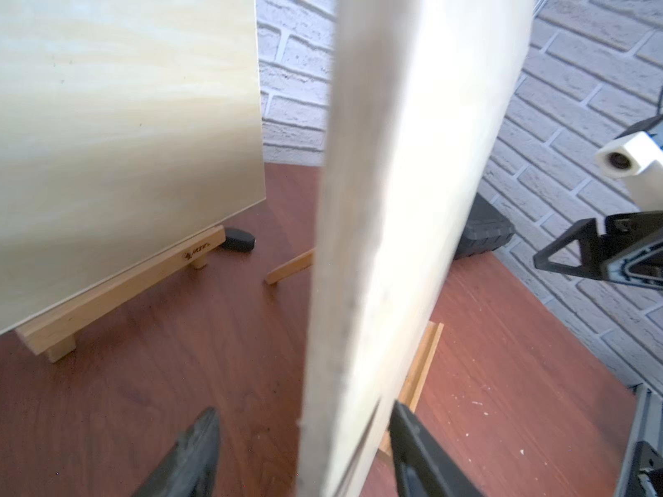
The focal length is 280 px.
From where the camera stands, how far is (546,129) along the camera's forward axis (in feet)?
2.365

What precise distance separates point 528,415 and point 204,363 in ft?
1.512

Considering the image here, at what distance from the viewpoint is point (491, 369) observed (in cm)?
45.9

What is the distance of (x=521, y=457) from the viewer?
1.227 feet

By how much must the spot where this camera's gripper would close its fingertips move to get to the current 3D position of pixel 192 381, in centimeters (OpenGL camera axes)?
(-12.5, -6.7, -16.0)

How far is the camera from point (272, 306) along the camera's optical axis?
0.351 m

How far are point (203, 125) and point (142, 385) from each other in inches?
9.54

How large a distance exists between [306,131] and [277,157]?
0.285 feet

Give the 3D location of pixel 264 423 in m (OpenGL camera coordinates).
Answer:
(-0.065, -0.158, -0.259)

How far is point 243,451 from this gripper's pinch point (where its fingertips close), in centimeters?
19.7

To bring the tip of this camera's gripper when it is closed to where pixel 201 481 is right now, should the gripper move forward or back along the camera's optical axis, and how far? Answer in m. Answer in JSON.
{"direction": "back", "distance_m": 0.021}

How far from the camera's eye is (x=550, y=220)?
72.8cm

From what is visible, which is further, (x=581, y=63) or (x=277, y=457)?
(x=581, y=63)

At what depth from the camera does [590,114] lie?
2.177 feet

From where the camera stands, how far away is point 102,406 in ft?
0.691

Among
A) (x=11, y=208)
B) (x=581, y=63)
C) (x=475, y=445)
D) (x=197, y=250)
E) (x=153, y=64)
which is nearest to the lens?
(x=11, y=208)

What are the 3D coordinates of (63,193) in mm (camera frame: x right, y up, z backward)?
(-194, 37, -185)

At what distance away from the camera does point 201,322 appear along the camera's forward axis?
296mm

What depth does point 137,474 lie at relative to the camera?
0.640 ft

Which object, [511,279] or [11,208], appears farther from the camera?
[511,279]

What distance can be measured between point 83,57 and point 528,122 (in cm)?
88.1

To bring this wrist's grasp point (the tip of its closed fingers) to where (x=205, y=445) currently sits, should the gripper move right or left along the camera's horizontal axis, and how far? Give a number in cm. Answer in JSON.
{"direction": "left", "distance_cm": 2.7}

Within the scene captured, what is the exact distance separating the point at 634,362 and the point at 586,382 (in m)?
0.192

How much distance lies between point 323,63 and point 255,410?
58.1 cm

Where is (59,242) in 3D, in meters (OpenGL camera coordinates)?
(-0.202, 0.004, -0.189)

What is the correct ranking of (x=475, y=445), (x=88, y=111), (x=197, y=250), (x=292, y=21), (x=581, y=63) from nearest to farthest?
(x=88, y=111), (x=197, y=250), (x=475, y=445), (x=292, y=21), (x=581, y=63)
